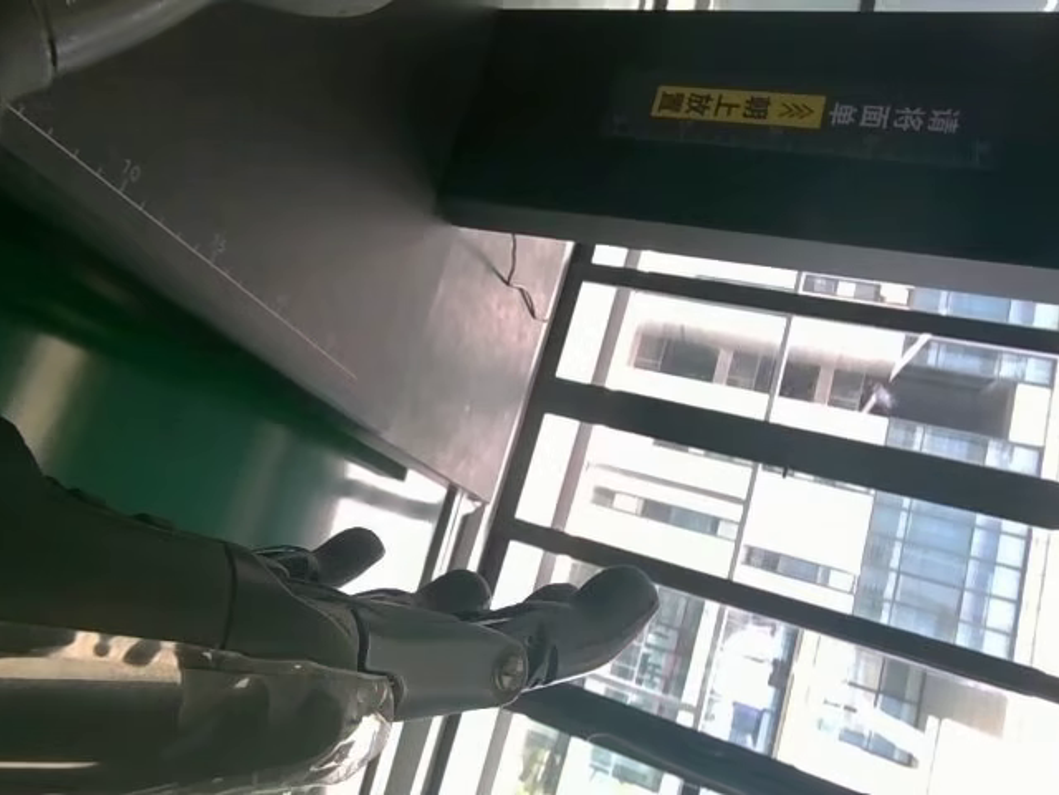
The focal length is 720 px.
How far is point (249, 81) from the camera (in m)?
0.24
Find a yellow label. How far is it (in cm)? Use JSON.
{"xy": [728, 106], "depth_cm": 34.0}
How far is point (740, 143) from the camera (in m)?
0.34
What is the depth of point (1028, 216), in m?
0.30
